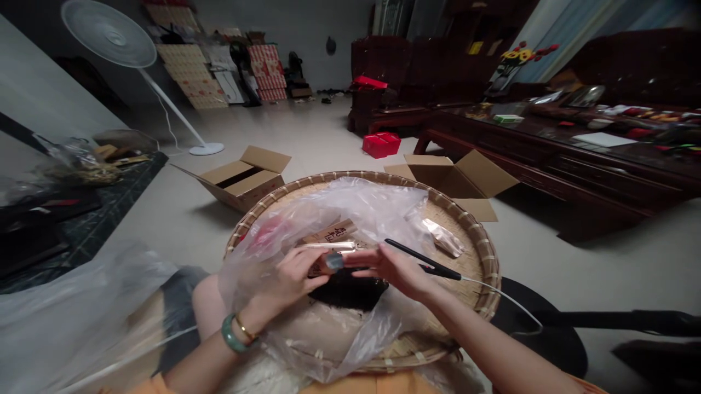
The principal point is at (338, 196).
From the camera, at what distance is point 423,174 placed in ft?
3.322

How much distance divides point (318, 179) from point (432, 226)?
465mm

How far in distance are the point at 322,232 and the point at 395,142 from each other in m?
1.589

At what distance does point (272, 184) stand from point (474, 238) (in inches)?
36.89

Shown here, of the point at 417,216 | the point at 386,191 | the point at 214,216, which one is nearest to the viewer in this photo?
the point at 417,216

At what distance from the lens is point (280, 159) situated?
1.014 meters

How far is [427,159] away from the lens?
3.596ft

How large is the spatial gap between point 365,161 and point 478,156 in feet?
2.943

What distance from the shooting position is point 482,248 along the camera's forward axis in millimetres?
430

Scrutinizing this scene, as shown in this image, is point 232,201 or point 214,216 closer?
point 232,201

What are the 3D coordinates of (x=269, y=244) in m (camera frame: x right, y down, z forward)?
(-0.141, 0.131, 0.349)

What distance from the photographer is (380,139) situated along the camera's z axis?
166.5 centimetres

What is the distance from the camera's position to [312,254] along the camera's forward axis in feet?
1.032

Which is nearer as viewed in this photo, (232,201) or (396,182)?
(396,182)

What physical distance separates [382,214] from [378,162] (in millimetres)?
1247

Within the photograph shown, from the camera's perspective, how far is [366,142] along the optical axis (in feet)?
5.700

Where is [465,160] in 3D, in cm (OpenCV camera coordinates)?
(73.0, -27.3, 98.3)

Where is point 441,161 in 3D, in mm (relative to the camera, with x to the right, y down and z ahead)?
(659, -298, 1091)

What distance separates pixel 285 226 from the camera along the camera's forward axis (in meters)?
0.367

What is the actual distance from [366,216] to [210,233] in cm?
112.6

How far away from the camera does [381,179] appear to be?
27.49 inches

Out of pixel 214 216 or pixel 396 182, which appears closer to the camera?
pixel 396 182

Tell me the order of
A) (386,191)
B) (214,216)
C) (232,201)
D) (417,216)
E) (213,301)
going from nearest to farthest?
(213,301) < (417,216) < (386,191) < (232,201) < (214,216)
